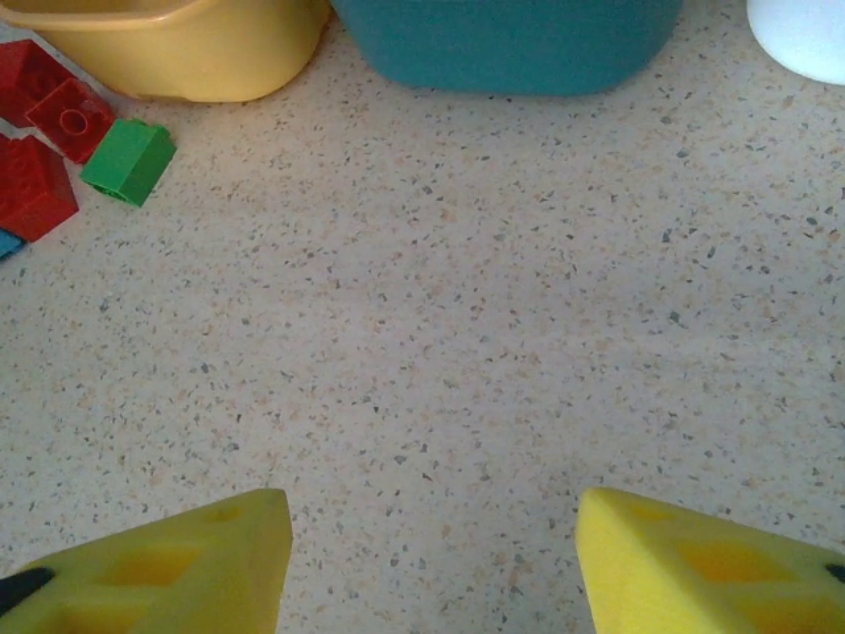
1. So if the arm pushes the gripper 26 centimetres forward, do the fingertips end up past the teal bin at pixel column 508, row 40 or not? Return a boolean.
True
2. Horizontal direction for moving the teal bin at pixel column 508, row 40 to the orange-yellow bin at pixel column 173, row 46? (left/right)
left
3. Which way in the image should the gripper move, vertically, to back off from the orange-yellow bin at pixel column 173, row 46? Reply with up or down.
down
